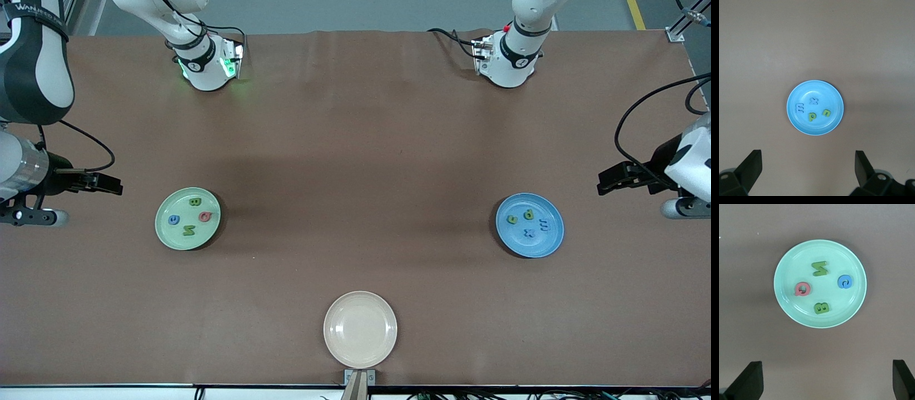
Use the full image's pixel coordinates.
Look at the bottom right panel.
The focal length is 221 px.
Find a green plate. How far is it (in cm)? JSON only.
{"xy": [786, 295], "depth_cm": 48.7}
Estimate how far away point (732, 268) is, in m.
0.478
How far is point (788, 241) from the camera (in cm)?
46.7
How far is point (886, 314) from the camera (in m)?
0.521
